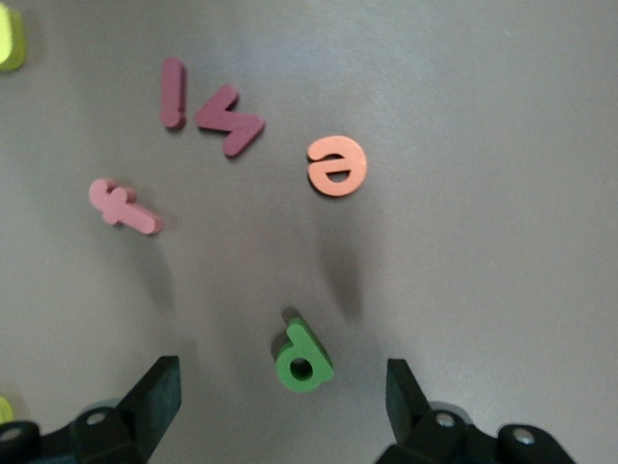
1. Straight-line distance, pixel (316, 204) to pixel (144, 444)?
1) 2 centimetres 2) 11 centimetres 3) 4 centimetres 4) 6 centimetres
2
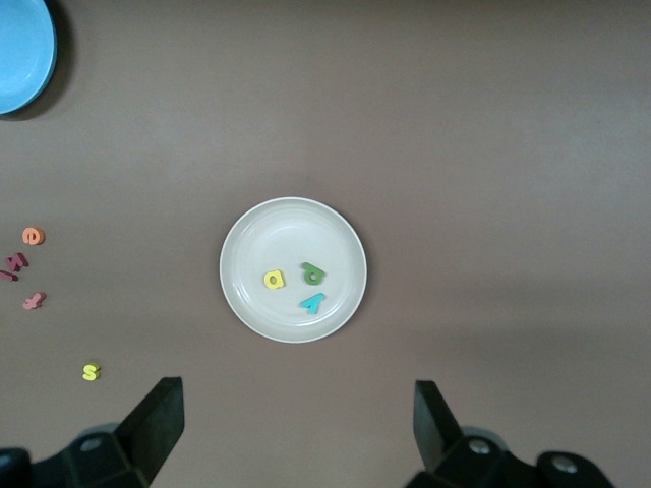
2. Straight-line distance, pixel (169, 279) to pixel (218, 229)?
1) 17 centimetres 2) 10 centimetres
2
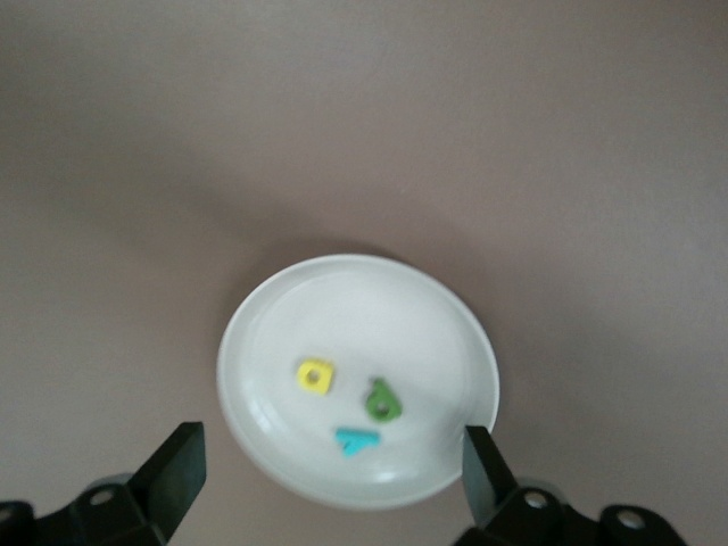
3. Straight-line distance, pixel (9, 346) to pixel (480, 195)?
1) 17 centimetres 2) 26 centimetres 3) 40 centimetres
3
